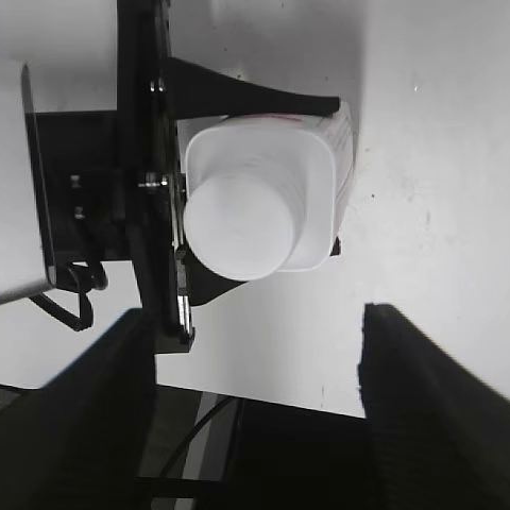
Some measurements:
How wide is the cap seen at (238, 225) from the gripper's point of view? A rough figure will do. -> 37 mm
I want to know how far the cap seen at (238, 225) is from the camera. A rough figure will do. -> 168 mm
